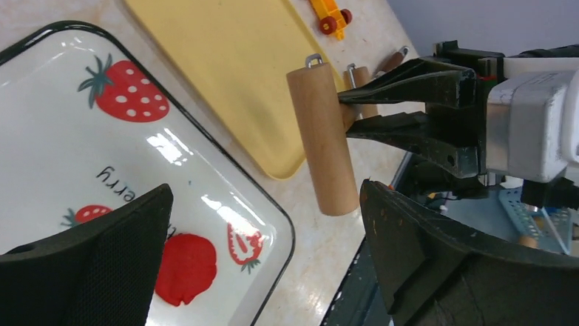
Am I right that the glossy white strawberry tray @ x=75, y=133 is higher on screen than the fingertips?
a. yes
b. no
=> a
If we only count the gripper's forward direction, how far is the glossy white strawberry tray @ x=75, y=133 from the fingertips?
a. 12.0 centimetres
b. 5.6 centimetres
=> a
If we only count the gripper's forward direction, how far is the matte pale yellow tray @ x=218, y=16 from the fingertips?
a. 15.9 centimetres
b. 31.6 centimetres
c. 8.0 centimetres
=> b
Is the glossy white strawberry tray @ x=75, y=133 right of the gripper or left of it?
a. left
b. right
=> a
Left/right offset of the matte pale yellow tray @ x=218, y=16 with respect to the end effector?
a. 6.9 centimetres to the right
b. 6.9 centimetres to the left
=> b
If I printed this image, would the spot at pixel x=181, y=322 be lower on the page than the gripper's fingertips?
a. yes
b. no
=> a
